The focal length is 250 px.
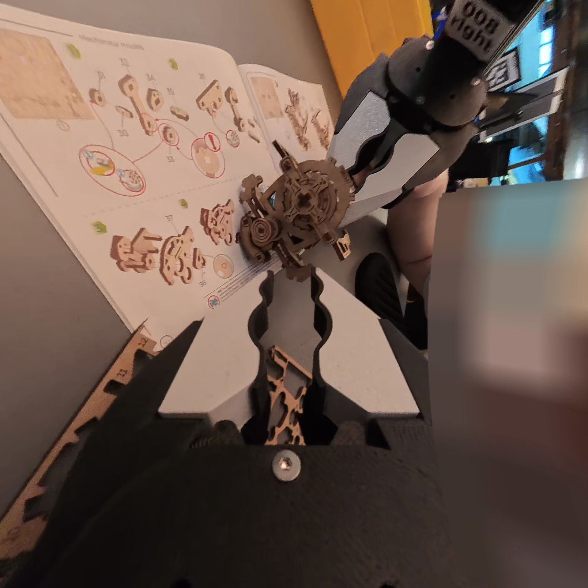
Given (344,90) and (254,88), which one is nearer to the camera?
(254,88)

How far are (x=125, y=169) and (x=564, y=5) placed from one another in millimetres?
6721

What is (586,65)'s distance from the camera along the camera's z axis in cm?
379.2

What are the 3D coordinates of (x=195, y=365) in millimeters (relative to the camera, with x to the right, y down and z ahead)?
(-31, 22, 77)

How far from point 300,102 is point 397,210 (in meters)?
0.211

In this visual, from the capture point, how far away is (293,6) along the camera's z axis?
24.9 centimetres

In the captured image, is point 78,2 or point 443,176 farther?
point 443,176

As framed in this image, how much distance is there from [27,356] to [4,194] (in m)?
0.054

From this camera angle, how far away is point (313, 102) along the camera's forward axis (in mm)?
264

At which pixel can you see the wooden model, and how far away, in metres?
(295,210), 0.133 metres

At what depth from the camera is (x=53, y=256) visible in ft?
0.295

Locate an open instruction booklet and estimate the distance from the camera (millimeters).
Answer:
(143, 159), 118 millimeters

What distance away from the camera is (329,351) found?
0.267 ft

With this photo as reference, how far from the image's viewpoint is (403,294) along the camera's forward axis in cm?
50.5

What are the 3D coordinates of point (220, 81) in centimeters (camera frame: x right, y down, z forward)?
(-4.7, -13.6, 15.8)

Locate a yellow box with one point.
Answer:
[366, 38]

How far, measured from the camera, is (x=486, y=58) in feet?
0.541

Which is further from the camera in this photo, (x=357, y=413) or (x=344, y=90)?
(x=344, y=90)

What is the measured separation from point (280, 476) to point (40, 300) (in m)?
0.099

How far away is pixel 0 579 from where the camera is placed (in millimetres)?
74
